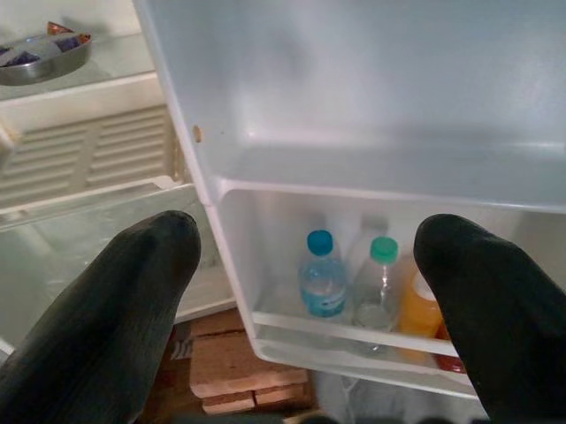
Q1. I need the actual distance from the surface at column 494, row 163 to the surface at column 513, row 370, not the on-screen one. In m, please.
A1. Best guess: 0.270 metres.

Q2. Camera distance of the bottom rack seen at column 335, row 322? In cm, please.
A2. It's about 46.2 centimetres away.

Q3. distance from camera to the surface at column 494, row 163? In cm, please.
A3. Estimated at 29.2 centimetres.

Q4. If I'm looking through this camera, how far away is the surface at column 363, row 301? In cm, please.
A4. Approximately 46.6 centimetres.

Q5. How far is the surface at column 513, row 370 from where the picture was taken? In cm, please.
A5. 6.4 centimetres.

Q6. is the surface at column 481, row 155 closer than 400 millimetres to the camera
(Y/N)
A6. Y

